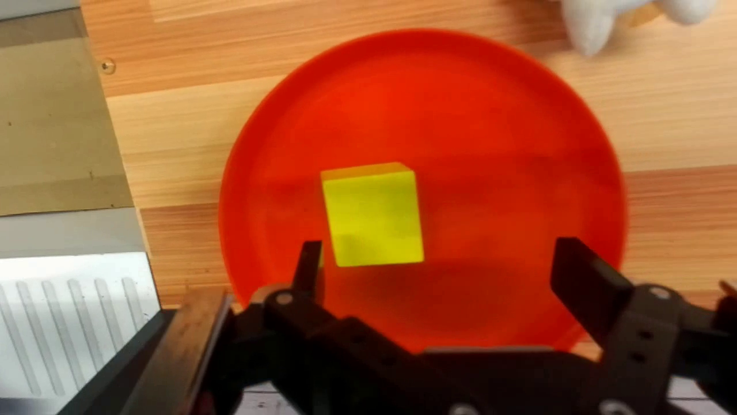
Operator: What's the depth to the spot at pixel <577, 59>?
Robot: roughly 18.5 centimeters
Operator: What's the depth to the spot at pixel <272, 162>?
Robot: roughly 21.4 centimeters
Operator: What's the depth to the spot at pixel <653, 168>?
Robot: roughly 19.5 centimeters
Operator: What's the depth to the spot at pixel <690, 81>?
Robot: roughly 18.2 centimeters
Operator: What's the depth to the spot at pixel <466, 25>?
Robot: roughly 18.7 centimeters
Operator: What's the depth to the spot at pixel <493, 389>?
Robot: roughly 8.5 centimeters
